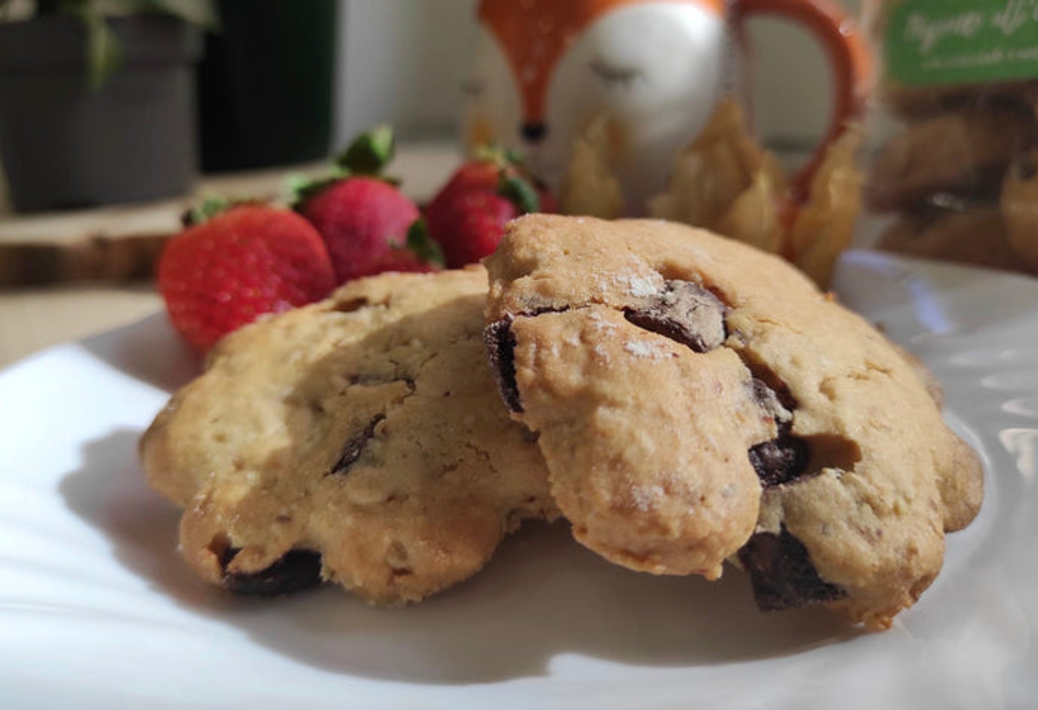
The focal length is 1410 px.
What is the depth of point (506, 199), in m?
0.334
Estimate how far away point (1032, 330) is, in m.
0.289
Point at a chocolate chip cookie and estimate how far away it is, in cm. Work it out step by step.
Location: (724, 414)
Opposite edges: (489, 265), (940, 554)
Size in the image = √((940 − 489)² + (554 − 265)²) = 536 px
Physical size ≈ 8.4 cm
Distance = focal length × physical size / size in the image = 1410 × 8.4 / 536 = 22.1 cm
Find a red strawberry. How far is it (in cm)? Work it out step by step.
Location: (241, 271)
Opposite edges: (163, 297), (322, 242)
Size in the image = √((322 − 163)² + (297 − 242)²) = 168 px
Physical size ≈ 3.7 cm
Distance = focal length × physical size / size in the image = 1410 × 3.7 / 168 = 31.1 cm
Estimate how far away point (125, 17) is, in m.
0.428
